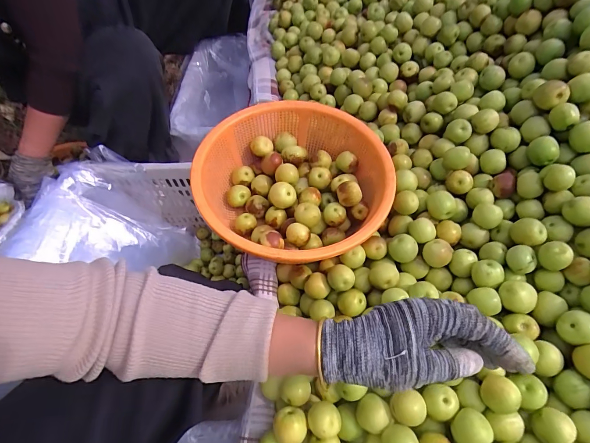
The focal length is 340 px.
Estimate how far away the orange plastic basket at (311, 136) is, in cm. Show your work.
Edge pixels: (190, 179), (397, 181)
Physical size: about 29.5 cm
Size in pixels = sqrt((397 - 190)^2 + (181 - 179)^2) = 207 px
Depth = focal length * physical size / size in pixels = 340 * 29.5 / 207 = 48.5 cm
